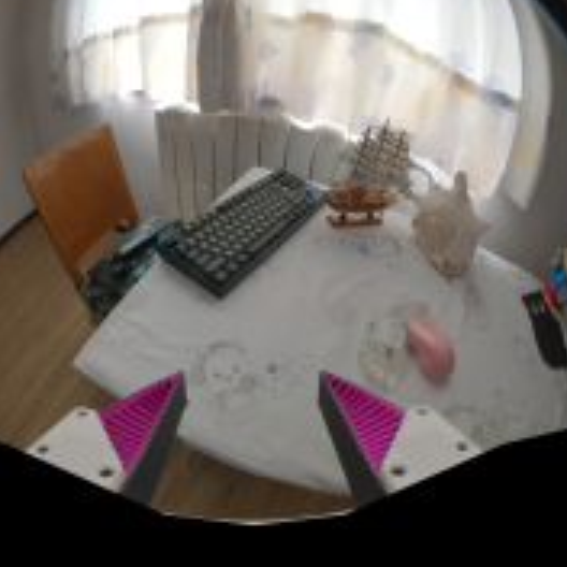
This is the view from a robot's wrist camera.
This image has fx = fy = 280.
Where in the image do you see the model ship, and how far from the camera (in cm)?
Answer:
(x=372, y=169), 48 centimetres
Locate the table with one point.
Answer:
(x=281, y=314)
